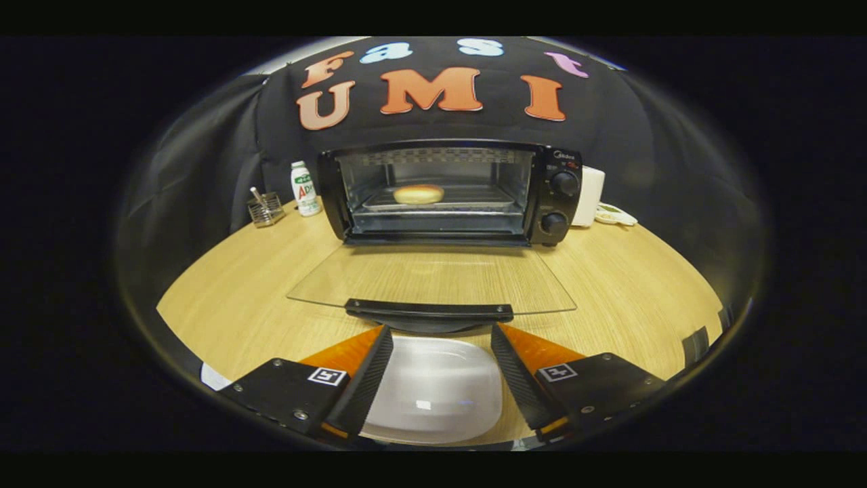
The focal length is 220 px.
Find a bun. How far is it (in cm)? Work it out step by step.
Pixel: (416, 194)
Edge pixels: (393, 194), (443, 194)
Span in pixels = 443 - 393 = 50 px
Actual span ~ 7.7 cm
Distance from the camera = focal length * actual span / span in pixels = 220 * 7.7 / 50 = 33.9 cm
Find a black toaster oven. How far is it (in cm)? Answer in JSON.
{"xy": [506, 184], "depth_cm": 37.4}
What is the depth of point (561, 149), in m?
0.221
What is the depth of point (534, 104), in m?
0.561
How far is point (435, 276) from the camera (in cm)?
28.2
